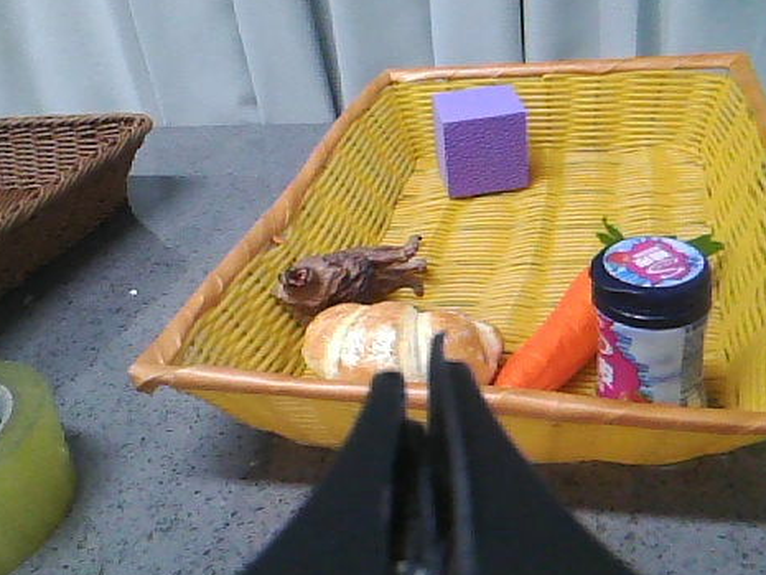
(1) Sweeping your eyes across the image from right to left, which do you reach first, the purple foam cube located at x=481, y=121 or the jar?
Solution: the jar
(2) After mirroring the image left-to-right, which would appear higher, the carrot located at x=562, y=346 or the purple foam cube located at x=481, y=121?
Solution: the purple foam cube
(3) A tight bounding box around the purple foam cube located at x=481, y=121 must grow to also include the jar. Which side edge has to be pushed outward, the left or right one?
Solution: right
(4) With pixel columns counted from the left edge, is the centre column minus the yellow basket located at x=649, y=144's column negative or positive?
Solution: negative
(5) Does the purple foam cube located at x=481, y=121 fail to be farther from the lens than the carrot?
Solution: no
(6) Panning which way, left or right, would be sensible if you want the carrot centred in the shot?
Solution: right
